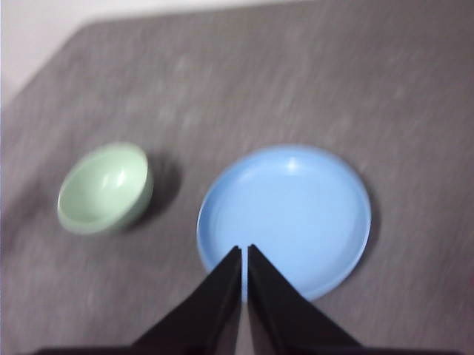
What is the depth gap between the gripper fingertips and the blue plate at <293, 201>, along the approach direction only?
272 millimetres.
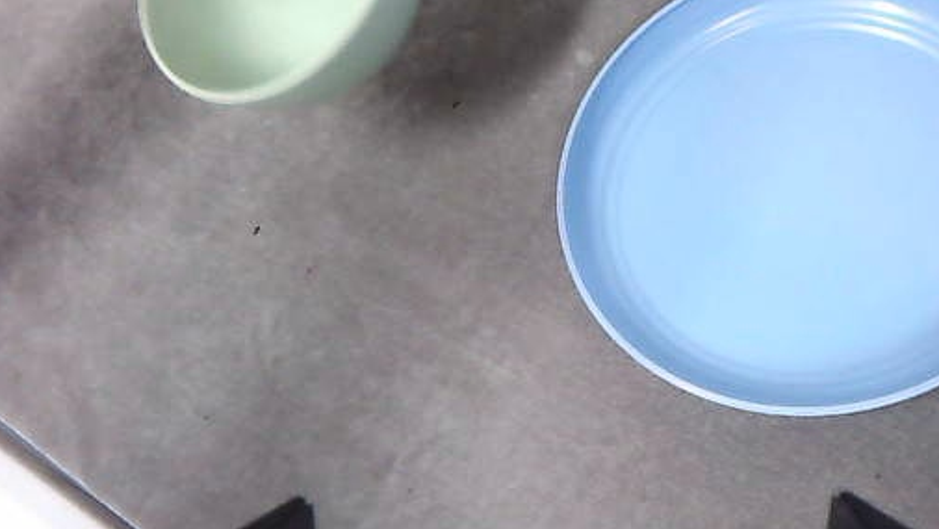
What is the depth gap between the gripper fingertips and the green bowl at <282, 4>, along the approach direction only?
319 millimetres.
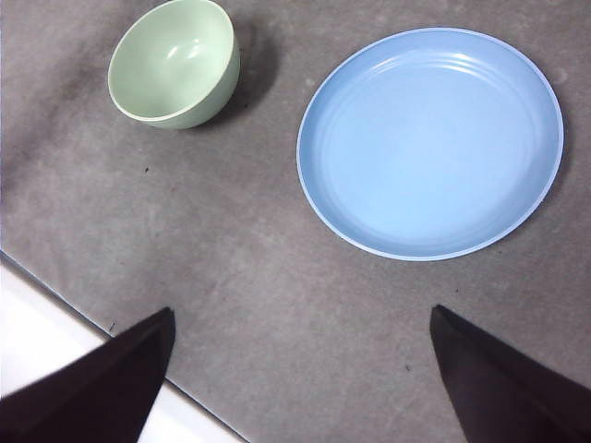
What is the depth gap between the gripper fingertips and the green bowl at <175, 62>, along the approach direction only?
381 millimetres.
